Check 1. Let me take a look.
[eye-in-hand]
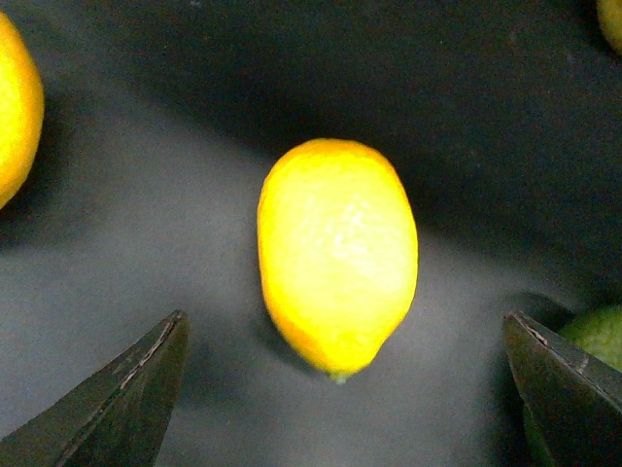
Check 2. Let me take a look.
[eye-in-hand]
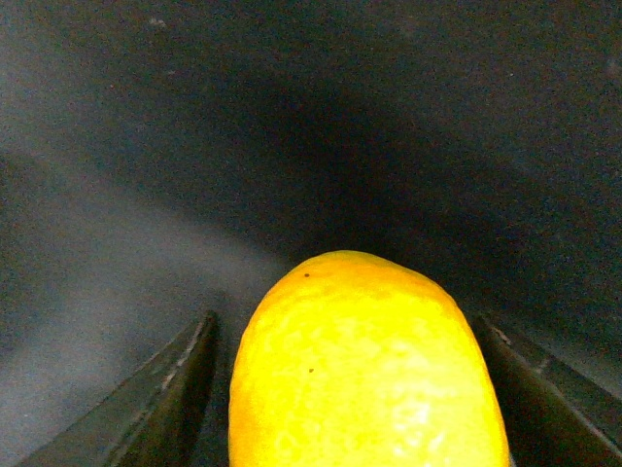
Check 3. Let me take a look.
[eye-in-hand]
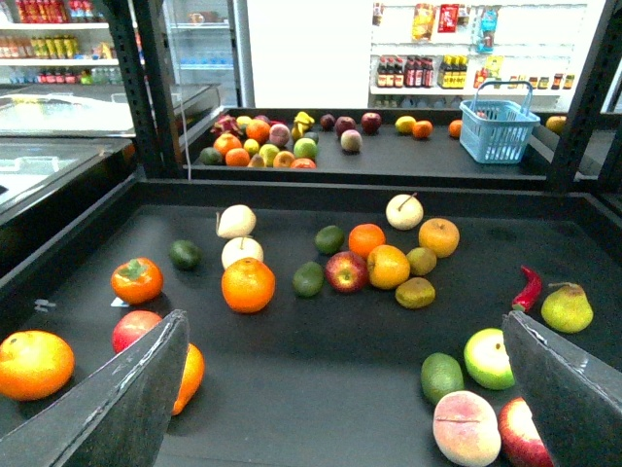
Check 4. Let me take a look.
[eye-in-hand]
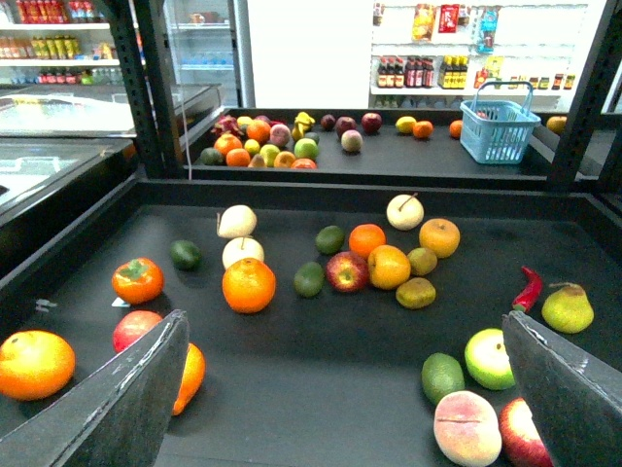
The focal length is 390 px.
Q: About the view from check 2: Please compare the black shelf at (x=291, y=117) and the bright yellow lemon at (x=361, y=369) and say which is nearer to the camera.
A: The bright yellow lemon.
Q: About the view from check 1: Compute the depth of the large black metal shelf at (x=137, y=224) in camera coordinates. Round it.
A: About 7 in.
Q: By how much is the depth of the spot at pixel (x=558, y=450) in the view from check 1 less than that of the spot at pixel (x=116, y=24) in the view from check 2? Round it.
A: 2 in.
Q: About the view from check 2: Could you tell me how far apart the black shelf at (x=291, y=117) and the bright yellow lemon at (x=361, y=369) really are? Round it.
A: About 4 in.
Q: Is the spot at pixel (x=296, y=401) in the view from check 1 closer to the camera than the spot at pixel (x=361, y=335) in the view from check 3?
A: Yep.
